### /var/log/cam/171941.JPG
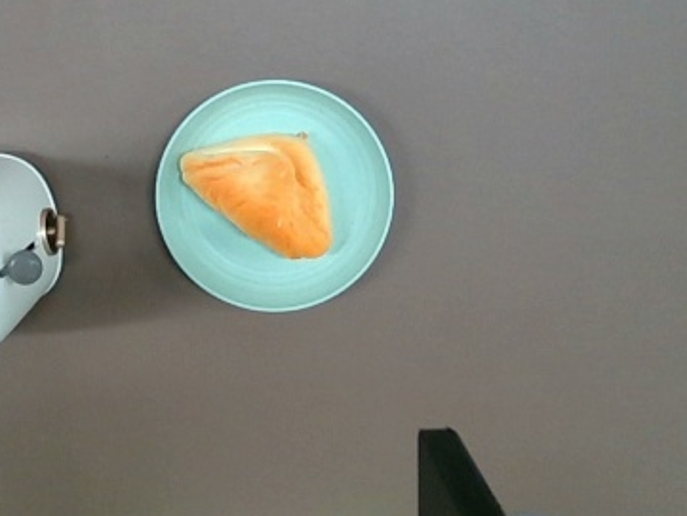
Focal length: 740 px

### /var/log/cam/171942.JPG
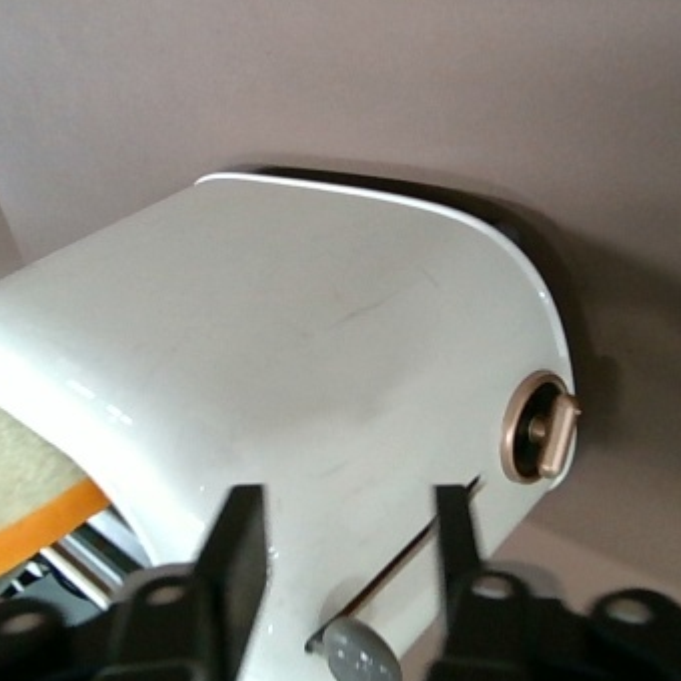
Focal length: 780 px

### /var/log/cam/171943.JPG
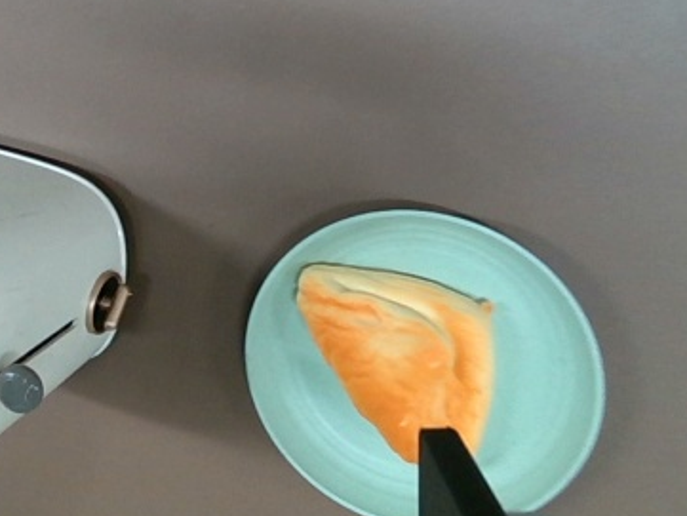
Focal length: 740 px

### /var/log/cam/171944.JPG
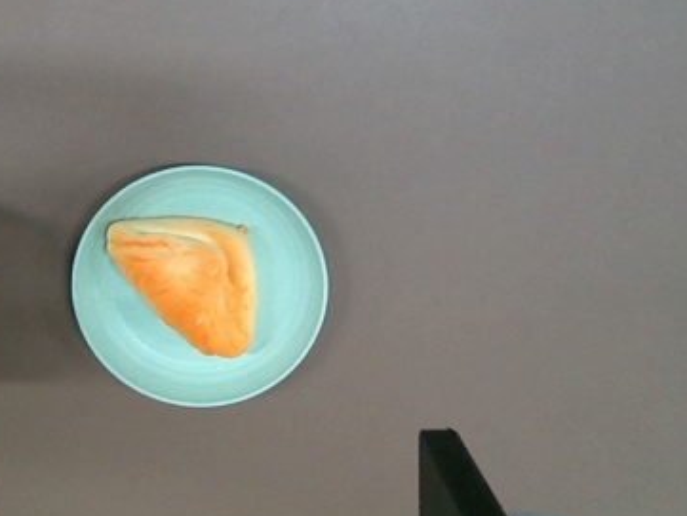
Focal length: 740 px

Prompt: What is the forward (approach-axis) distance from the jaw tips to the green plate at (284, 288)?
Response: The green plate at (284, 288): 42.5 centimetres.

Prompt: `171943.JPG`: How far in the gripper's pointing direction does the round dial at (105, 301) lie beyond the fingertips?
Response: That'd be 28.5 centimetres.

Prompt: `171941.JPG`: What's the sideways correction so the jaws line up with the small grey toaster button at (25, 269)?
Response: 14.9 centimetres to the left, roughly.

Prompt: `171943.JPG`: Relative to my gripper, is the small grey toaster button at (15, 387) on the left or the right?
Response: left

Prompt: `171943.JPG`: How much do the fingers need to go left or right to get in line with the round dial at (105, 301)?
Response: I'd say 8.3 centimetres to the left.

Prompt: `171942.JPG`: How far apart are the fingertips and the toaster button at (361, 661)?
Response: About 6.2 centimetres straight-line.

